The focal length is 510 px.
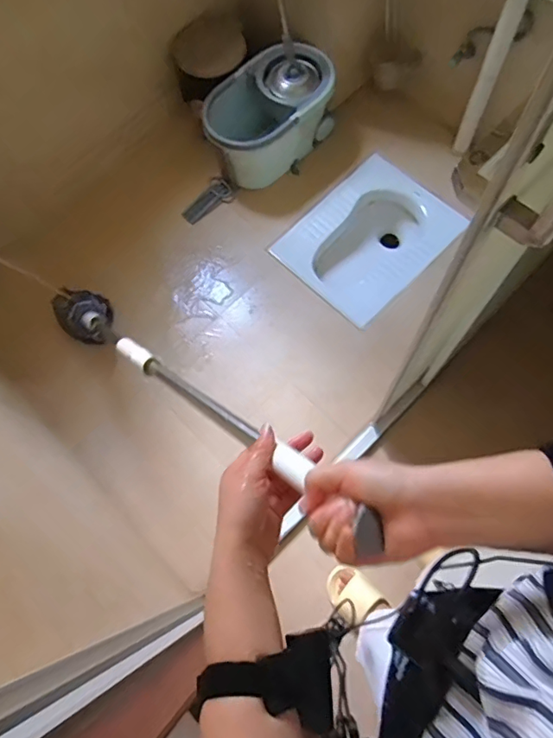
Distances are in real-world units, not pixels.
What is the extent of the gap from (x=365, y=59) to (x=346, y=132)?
21.6cm

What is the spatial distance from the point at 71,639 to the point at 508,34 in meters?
1.59

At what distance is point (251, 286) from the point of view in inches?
61.76

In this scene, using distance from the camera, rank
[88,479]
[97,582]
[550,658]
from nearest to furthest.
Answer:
1. [550,658]
2. [97,582]
3. [88,479]

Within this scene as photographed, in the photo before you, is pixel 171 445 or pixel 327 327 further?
pixel 327 327

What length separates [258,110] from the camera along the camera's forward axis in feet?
5.13

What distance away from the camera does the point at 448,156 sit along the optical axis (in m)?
1.70

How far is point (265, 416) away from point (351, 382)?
10.80 inches

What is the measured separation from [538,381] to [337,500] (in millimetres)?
1535

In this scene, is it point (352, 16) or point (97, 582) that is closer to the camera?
point (97, 582)

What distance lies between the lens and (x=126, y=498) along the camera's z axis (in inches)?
52.58

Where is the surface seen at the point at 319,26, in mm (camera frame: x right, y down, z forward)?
(132, -1054, 1554)

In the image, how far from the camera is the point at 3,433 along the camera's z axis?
1040mm

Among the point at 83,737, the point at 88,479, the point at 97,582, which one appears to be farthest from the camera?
the point at 88,479

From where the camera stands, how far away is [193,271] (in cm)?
158.4

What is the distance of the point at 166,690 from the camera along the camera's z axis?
22.45 inches

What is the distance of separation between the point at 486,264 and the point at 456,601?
2.820ft

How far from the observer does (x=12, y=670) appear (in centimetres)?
51.5

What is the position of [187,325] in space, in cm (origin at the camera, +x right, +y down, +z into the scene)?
(-27.3, -13.3, 154.1)

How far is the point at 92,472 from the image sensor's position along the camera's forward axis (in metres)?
1.37

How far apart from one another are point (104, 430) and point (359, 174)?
1128mm

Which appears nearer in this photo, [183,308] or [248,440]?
[248,440]

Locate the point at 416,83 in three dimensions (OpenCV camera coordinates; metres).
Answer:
(0.438, -0.891, 1.576)
